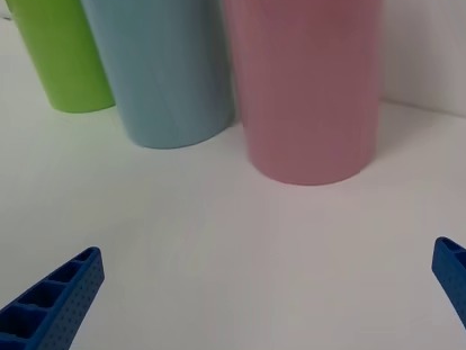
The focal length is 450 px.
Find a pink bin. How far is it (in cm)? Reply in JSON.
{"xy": [304, 35], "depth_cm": 36.7}
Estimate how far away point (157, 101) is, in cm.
50.1
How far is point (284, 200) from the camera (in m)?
0.444
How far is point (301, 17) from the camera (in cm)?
35.7
